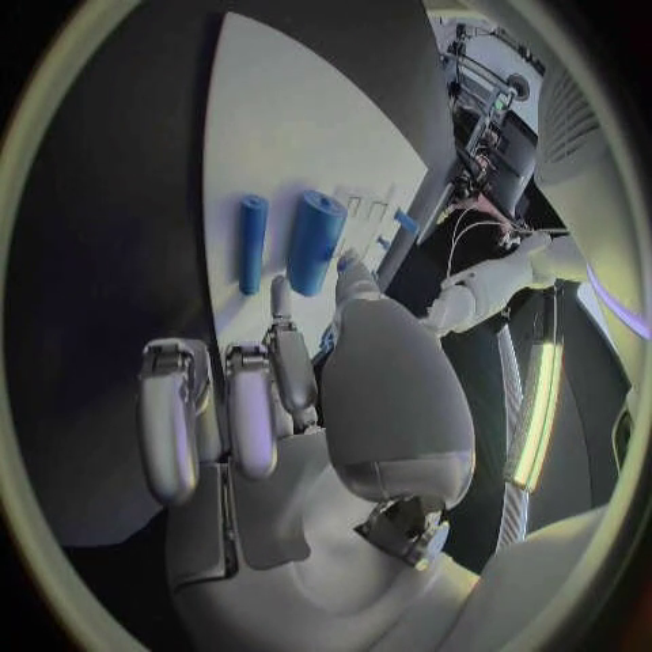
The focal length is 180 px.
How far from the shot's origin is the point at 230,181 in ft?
0.238

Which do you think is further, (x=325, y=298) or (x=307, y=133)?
(x=325, y=298)

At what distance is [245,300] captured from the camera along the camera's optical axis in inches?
5.20

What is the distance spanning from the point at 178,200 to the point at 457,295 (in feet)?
1.590

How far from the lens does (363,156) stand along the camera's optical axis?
0.436 feet

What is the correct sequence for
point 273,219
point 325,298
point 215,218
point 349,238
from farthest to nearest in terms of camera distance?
point 325,298
point 349,238
point 273,219
point 215,218

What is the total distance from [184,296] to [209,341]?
4.4cm

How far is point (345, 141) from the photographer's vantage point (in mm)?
110

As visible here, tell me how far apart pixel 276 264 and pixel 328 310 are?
0.170 m

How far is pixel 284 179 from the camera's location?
0.096 meters

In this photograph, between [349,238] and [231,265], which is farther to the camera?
[349,238]

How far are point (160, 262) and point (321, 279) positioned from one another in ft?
0.348

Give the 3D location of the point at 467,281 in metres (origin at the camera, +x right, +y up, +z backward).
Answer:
(0.360, 0.085, -0.358)

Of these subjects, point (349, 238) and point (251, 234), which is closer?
point (251, 234)

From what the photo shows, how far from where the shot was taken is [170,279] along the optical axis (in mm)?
77

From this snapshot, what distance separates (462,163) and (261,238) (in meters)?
0.740

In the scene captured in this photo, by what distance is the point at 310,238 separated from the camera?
113 millimetres

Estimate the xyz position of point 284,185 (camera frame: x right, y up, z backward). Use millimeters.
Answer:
(-23, 69, -99)

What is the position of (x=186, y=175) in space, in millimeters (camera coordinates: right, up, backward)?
(-59, 52, -57)

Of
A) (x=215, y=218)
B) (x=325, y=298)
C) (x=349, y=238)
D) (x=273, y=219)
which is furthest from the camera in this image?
(x=325, y=298)

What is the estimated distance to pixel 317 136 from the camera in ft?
0.300

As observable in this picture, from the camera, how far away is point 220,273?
0.100m
